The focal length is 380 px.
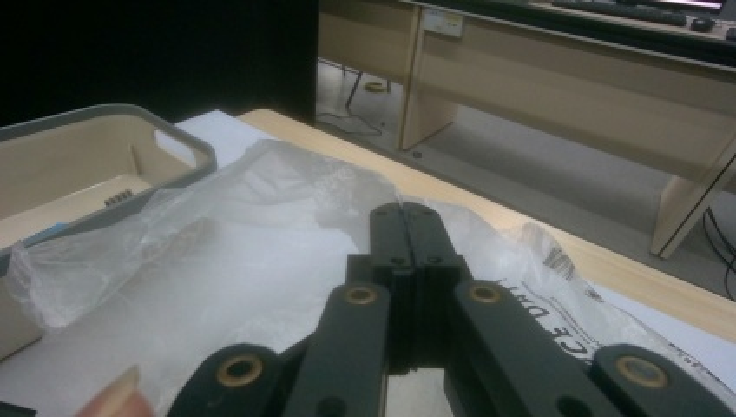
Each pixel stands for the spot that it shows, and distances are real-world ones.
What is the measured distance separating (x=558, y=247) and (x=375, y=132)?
1.90 meters

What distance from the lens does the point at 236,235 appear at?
1.287ft

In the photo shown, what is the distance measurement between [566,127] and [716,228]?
86.4cm

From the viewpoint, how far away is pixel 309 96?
1542mm

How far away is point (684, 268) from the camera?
1439mm

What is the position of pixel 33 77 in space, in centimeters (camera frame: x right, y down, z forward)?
(-70.5, -28.1, 79.3)

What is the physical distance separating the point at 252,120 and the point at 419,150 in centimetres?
148.6

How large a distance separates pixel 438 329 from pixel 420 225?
0.095 feet

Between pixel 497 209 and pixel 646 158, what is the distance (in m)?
1.23

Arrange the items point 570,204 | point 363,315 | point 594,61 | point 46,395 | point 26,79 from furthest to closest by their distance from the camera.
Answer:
point 570,204
point 594,61
point 26,79
point 46,395
point 363,315

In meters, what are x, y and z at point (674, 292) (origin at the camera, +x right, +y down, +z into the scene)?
(0.336, 0.090, 0.408)

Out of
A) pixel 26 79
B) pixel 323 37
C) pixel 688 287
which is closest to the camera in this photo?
pixel 688 287

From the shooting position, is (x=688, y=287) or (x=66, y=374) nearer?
(x=66, y=374)

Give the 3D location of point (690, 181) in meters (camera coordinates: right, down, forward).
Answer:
(1.225, -0.108, 1.416)

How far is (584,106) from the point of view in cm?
140.5

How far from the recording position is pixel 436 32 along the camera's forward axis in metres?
1.59

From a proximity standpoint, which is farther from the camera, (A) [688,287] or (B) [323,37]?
(B) [323,37]

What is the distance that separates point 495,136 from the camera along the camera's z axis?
2.26 metres

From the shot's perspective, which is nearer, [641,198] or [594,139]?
[594,139]

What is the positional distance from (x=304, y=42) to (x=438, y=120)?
3.358 ft

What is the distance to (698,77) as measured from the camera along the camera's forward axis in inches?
46.05

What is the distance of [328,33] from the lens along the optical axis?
195.0 cm

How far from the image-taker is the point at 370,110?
94.59 inches
